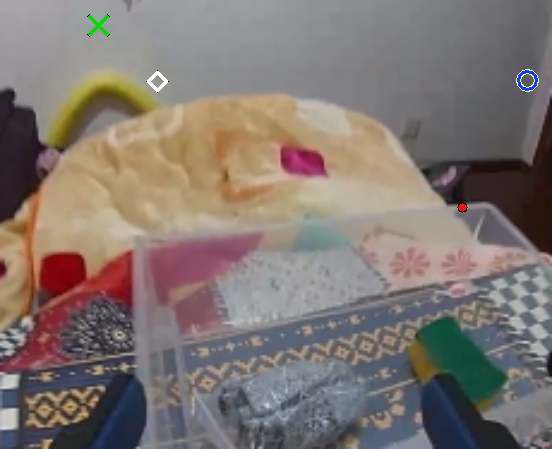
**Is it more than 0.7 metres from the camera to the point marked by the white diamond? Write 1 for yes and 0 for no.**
1

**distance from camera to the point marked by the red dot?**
About 0.30 metres from the camera.

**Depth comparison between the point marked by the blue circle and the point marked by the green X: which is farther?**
The point marked by the blue circle lies farther out.

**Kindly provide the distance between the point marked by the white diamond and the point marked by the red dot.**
That's roughly 1.36 metres.

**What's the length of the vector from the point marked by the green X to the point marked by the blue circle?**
The distance is about 2.05 metres.

